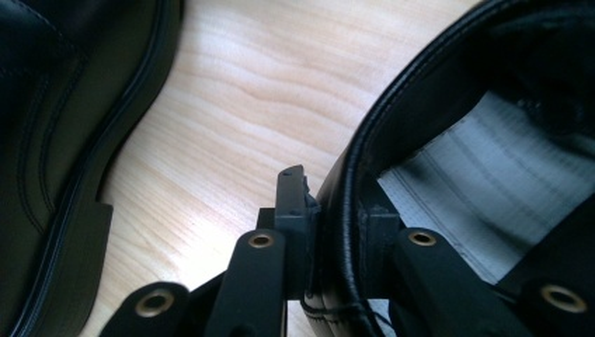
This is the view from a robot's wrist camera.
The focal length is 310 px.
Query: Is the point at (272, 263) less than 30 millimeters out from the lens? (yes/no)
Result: no
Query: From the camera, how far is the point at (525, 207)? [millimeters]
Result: Close to 133 millimeters.
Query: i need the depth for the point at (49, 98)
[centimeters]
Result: That's 13.6 centimeters.
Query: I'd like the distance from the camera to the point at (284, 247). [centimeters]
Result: Somewhere near 6.8 centimeters.
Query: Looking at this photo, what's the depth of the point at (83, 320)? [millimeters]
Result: It's about 167 millimeters away.
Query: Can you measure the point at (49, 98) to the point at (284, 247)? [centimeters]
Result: About 13.7 centimeters, straight-line.
